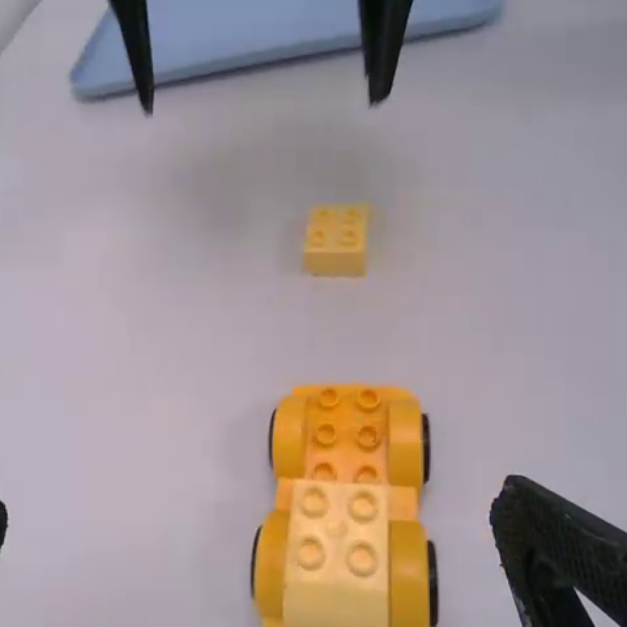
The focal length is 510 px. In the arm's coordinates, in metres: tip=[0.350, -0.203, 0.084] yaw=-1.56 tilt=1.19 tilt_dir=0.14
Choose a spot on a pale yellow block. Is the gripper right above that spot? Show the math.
Pale yellow block: at (336, 575)
Where the gripper would land: (323, 599)
Gap right in the picture ≈ 0.005 m
Gap up in the picture ≈ 0.006 m
Picture right, in the arm's axes = (cos(yaw), sin(yaw)) = (cos(-1.56), sin(-1.56)) = (0.011, -1.000)
Picture up, in the arm's axes = (-sin(yaw), cos(yaw)) = (1.000, 0.011)
Move = gap right · picture right + gap up · picture up = 0.005 · (0.011, -1.000) + 0.006 · (1.000, 0.011) = (0.006, -0.005) m
Target = tip + move = (0.350, -0.203) + (0.006, -0.005) = (0.356, -0.208) m
Distance to move = √(0.006² + (-0.005)²) = 0.008 m
Lined up (within 0.02 m)? 0.008 < 0.02, so yes
